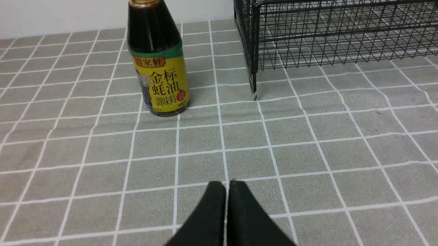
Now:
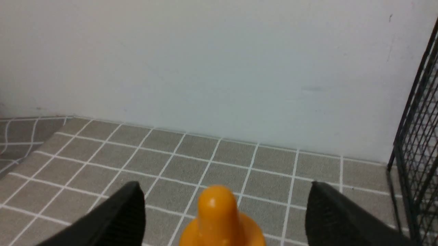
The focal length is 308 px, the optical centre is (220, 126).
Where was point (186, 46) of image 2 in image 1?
out of view
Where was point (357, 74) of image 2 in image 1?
out of view
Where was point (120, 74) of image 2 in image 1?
out of view
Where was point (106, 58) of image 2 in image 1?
out of view
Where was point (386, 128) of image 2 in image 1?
out of view
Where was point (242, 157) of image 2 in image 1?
hidden
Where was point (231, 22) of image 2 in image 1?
out of view
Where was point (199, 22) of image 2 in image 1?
out of view
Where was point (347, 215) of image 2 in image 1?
on the gripper
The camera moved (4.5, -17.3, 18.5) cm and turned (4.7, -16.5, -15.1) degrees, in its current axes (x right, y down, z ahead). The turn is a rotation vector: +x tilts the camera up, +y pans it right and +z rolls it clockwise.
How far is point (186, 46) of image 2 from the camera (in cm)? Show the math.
In image 1: out of view, so can't triangulate
Depth by eye: about 34.6 cm
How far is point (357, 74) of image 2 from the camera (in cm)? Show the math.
In image 1: out of view, so can't triangulate
Depth by eye: about 30.5 cm
